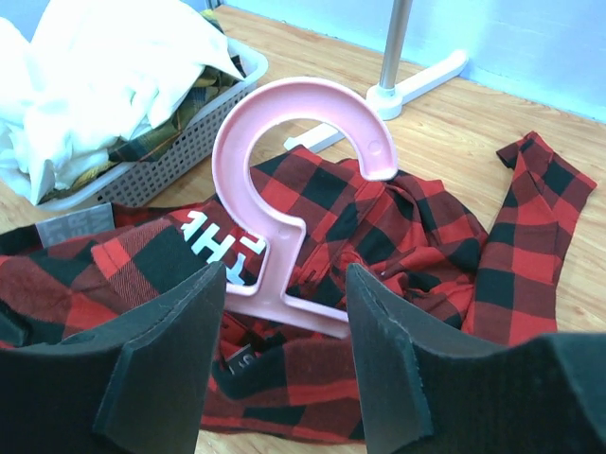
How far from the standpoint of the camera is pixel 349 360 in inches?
8.18

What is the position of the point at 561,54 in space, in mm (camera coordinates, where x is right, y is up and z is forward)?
(393, 256, 547)

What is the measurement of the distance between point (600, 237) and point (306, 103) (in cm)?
46.9

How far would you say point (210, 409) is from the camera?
230mm

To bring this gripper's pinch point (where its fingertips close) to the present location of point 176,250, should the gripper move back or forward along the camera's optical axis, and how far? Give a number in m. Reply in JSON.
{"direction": "forward", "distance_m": 0.046}

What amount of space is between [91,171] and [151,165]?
2.91 inches

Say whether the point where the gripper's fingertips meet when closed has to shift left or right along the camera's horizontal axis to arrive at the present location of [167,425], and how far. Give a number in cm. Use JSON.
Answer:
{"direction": "left", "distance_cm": 2.5}

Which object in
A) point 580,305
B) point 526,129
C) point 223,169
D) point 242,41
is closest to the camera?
point 223,169

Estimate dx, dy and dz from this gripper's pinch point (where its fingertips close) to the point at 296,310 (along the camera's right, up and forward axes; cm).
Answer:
(0.5, -2.5, 4.2)

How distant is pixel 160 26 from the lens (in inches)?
15.30

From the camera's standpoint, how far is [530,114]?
57.2cm

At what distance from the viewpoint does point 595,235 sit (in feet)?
1.444

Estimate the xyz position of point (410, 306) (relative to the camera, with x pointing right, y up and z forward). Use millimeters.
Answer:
(30, -22, 98)

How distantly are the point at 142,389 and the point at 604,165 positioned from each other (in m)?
0.635

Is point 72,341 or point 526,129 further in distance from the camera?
point 526,129

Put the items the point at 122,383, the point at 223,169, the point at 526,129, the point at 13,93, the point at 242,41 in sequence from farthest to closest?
the point at 242,41
the point at 526,129
the point at 13,93
the point at 223,169
the point at 122,383

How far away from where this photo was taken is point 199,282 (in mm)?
120

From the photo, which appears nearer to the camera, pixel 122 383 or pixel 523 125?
pixel 122 383

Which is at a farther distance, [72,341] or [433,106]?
[433,106]

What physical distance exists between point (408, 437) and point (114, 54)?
441 mm

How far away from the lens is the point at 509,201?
1.474ft

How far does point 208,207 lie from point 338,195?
0.142 m

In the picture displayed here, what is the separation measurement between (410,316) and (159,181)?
459mm

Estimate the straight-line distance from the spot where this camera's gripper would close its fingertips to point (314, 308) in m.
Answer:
0.050

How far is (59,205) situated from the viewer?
37.4 cm

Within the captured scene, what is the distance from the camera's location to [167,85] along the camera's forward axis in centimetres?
37.5

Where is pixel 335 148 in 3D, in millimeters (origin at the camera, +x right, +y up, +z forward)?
(53, 113, 549)
